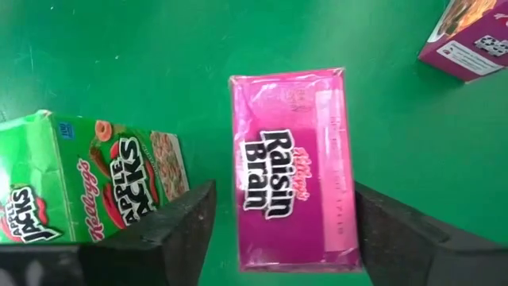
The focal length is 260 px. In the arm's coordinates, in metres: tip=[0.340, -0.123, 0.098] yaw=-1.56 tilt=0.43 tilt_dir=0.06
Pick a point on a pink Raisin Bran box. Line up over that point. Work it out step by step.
Pink Raisin Bran box: at (290, 171)
Spot straight below the gripper: (280, 190)
Error right in the picture ≈ 0.002 m
Error up in the picture ≈ 0.008 m
Picture right, in the arm's axes = (cos(yaw), sin(yaw)) = (cos(-1.56), sin(-1.56)) = (0.011, -1.000)
Picture up, in the arm's axes = (-sin(yaw), cos(yaw)) = (1.000, 0.011)
Move = error right × picture right + error up × picture up = 0.002 × (0.011, -1.000) + 0.008 × (1.000, 0.011) = (0.008, -0.002) m
Goal = tip + move = (0.340, -0.123) + (0.008, -0.002) = (0.348, -0.125) m
Distance to move = √(0.008² + (-0.002)²) = 0.008 m
Already lined up (within 0.02 m)? 0.008 < 0.02, so yes
